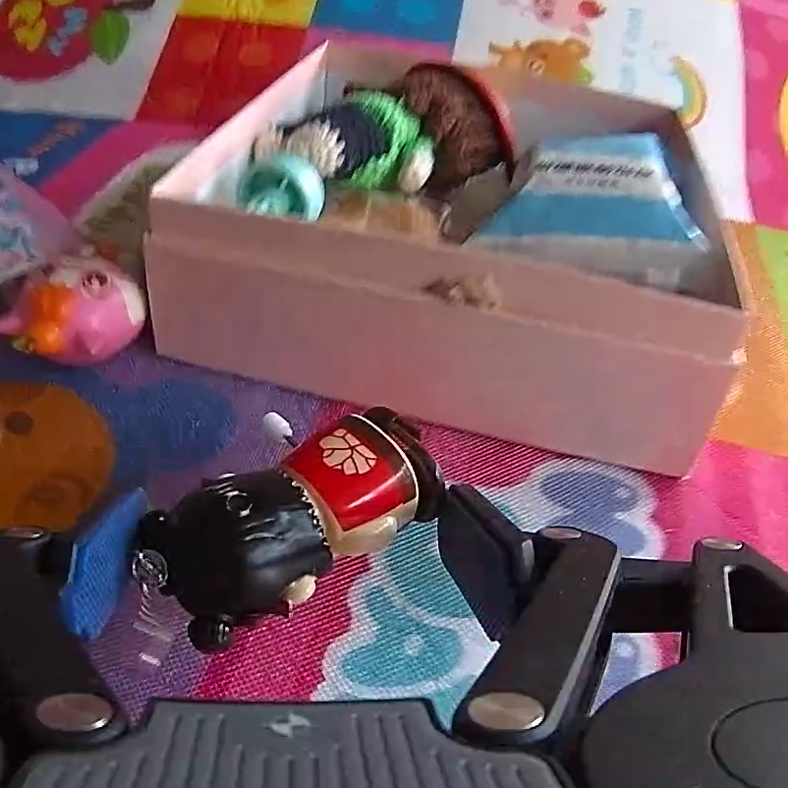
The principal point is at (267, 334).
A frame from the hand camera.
Write the position of the pig figurine relative to the camera as x, y, z, in mm, using the axes x right, y down, z forward. -> (-71, -4, 244)
